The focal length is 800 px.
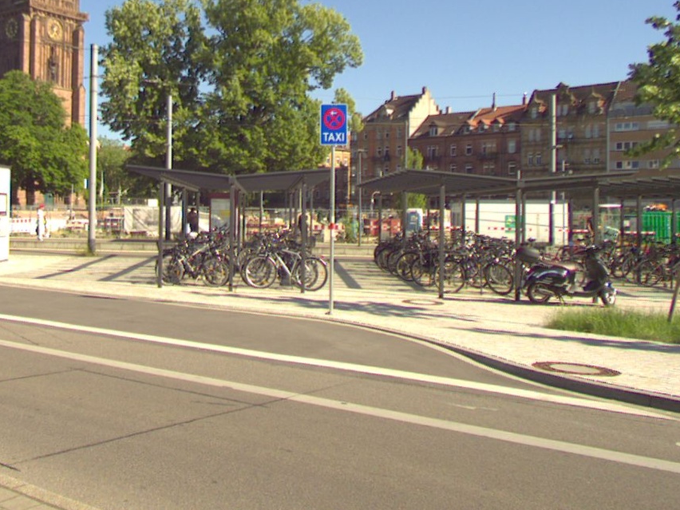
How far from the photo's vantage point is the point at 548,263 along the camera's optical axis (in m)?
16.4

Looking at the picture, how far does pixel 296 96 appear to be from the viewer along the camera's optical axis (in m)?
58.1

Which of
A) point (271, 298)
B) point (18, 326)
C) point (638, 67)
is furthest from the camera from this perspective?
point (271, 298)

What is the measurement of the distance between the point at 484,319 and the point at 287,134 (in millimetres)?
45716

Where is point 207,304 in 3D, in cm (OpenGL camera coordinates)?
(-228, -84, -1367)

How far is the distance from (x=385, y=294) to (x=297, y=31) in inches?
1850

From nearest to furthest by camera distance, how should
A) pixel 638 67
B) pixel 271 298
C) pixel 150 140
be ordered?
pixel 638 67
pixel 271 298
pixel 150 140

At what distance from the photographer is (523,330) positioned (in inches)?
482

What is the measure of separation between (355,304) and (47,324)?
6319mm

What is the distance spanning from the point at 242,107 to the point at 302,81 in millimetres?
6967

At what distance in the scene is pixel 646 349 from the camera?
10.6 m

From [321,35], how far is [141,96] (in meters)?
15.4

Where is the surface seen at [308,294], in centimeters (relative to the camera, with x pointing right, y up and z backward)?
(-70, -80, -1691)

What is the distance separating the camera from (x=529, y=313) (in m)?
15.3

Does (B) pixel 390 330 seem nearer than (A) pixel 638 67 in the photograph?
Yes

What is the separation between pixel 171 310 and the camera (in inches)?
504

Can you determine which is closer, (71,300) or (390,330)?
(390,330)

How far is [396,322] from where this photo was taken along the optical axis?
12252 mm

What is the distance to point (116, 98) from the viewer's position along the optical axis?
6057 centimetres

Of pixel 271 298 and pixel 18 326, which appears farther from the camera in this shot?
pixel 271 298

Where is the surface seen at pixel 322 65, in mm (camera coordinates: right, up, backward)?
(-1406, 13751, -59785)

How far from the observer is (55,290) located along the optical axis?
1518 centimetres

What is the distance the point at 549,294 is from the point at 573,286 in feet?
2.02
